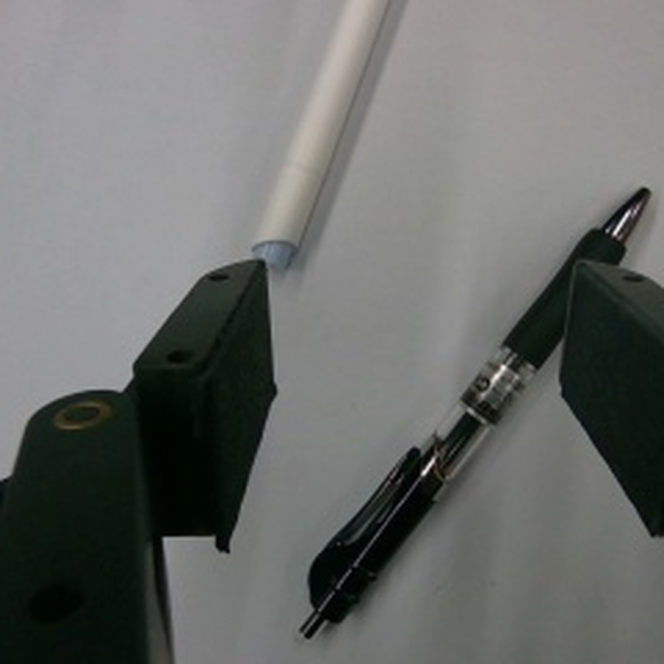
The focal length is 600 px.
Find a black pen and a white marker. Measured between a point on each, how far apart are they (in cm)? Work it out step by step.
Black pen: at (452, 441), depth ≈ 16.7 cm
White marker: at (325, 131), depth ≈ 17.5 cm
Offset in the image plane ≈ 9.6 cm
Depth offset = 17.5 - 16.7 = 0.8 cm
Distance = √(offset in the image plane² + depth offset²) = √(9.6² + 0.8²) = 9.6 cm
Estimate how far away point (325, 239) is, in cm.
18.4
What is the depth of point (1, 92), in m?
0.218
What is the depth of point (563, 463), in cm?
16.1
